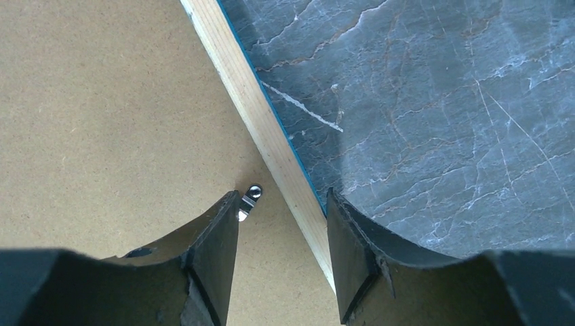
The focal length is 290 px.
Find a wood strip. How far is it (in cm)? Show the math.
Pixel: (294, 180)
Edges: (256, 145), (283, 131)
Apparent size = √((283 - 256)² + (145 - 131)²) = 30 px
True size ≈ 1.6 cm
Distance from the camera = focal length · true size / apparent size = 290 · 1.6 / 30 = 15.5 cm
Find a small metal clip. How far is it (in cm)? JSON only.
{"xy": [254, 191], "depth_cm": 15.8}
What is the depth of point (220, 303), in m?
0.100
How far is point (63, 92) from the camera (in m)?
0.143
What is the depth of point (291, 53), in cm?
15.0
